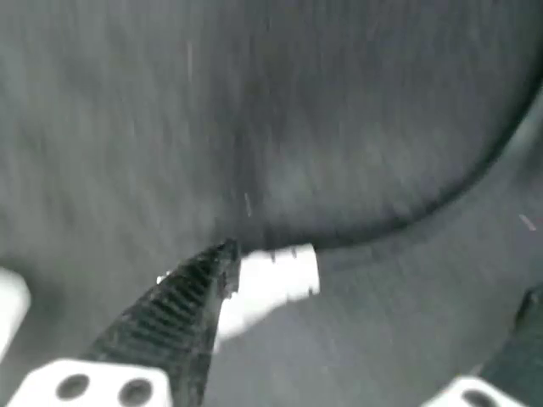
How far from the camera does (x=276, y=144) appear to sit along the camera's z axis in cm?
11.4

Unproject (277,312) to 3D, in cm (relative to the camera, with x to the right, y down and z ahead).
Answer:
(0.4, 4.6, 15.4)

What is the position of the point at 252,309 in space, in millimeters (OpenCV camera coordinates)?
(-5, 40, 138)

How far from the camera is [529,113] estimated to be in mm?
109

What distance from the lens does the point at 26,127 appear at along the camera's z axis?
11.0 centimetres

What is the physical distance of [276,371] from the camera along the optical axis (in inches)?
6.95

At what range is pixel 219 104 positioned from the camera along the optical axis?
0.107 meters

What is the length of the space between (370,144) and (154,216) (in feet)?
0.237

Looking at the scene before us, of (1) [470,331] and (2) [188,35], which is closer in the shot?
(2) [188,35]

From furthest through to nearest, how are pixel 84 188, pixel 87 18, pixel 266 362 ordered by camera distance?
pixel 266 362
pixel 84 188
pixel 87 18

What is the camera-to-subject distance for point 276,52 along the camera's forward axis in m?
0.100

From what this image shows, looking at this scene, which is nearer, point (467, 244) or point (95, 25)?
point (95, 25)

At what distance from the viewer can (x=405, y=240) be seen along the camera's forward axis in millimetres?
134

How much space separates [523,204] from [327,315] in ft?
0.263

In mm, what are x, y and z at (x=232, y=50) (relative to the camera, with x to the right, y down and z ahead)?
(-9, -38, 99)

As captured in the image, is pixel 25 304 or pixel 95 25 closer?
pixel 95 25

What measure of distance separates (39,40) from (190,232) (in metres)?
0.069

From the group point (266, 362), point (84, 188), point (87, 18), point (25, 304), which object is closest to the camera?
point (87, 18)

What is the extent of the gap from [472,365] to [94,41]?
0.640ft

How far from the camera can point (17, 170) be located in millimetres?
117

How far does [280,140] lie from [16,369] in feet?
0.528

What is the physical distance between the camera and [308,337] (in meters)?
0.163

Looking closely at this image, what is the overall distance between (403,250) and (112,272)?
4.13 inches
